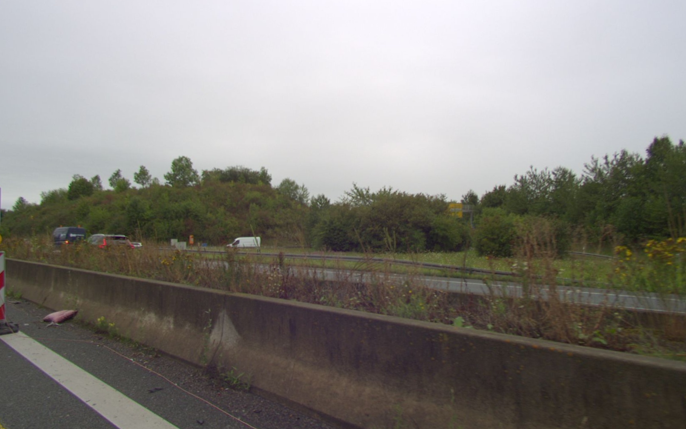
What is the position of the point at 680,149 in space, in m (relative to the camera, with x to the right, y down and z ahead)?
(34.46, -6.25, 44.07)

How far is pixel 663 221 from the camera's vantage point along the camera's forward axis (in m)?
42.7

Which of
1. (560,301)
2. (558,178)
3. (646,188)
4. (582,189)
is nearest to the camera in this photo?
(560,301)

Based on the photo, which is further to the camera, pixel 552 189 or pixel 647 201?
pixel 552 189

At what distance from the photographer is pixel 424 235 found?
39.4m

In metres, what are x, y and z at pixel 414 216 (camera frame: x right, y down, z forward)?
(7.33, 0.23, 40.23)

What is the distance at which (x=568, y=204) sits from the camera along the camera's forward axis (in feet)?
188

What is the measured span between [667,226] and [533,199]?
2809cm

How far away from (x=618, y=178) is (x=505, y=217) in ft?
78.8

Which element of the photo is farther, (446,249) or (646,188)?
(646,188)

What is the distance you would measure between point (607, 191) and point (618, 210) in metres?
2.86

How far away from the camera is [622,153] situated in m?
52.9

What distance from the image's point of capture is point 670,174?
144ft

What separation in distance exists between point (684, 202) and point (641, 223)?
4183mm

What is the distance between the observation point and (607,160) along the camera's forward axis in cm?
5409

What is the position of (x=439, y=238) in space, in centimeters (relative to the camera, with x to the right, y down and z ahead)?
(1023, 236, 4235)

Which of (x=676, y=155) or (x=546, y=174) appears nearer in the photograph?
(x=676, y=155)

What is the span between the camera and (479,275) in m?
21.0

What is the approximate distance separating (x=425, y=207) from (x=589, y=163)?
87.5 ft

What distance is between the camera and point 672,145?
147 feet

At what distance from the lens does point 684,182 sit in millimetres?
41883

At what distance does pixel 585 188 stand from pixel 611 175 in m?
4.22

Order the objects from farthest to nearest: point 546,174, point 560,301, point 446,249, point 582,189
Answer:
point 546,174
point 582,189
point 446,249
point 560,301
